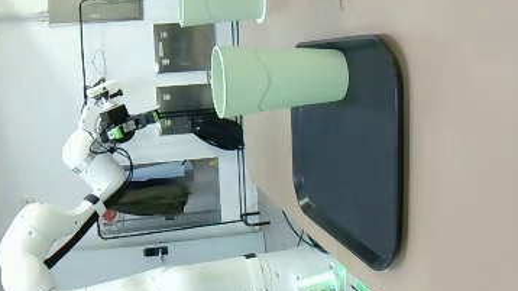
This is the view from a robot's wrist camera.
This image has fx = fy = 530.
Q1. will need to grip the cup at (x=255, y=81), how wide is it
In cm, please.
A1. ~6.9cm.

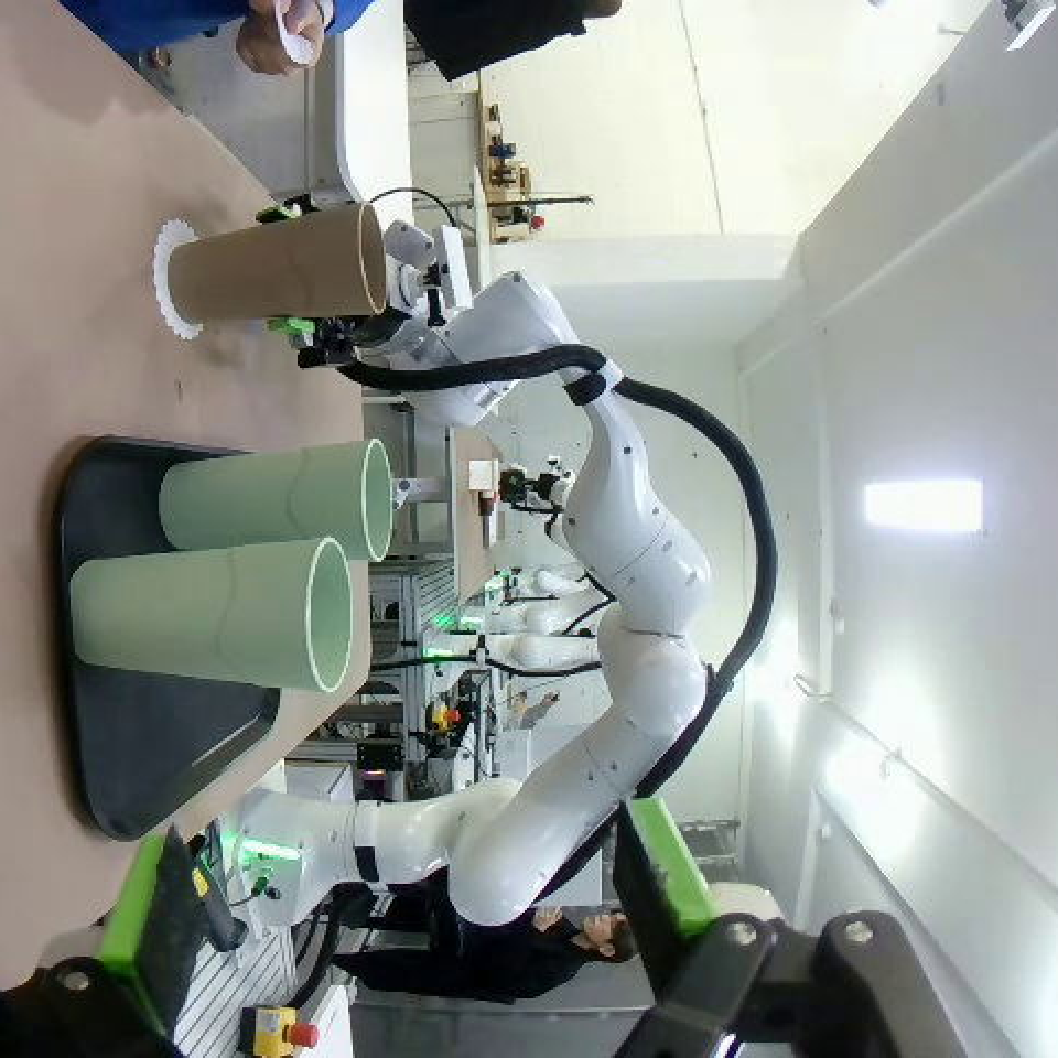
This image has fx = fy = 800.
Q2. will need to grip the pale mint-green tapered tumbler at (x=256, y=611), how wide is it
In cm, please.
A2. ~7.0cm.

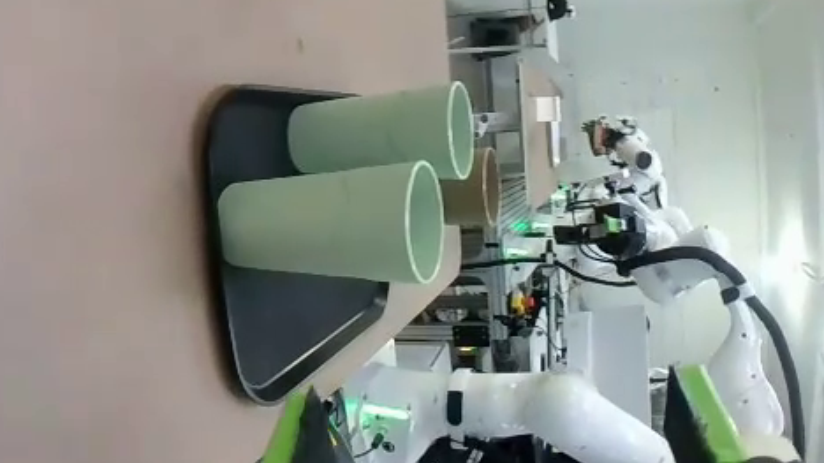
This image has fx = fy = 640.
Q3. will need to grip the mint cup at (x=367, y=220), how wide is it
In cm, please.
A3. ~7.2cm.

